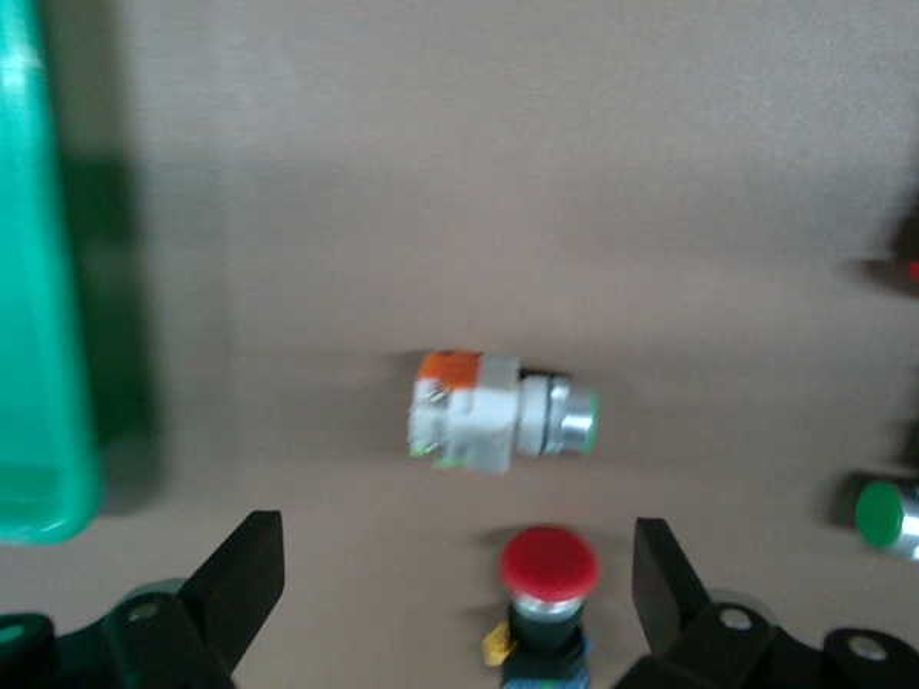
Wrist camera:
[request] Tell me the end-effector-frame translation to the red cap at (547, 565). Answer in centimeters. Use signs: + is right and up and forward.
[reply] [3, -3, 6]
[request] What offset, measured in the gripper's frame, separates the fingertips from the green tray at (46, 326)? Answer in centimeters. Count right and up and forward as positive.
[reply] [-14, 6, 4]
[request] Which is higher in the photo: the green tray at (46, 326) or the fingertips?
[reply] the green tray at (46, 326)
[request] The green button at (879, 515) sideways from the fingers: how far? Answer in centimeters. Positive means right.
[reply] 15
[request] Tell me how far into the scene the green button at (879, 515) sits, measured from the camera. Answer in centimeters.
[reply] 22
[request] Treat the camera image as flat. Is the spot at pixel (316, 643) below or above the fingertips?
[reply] below
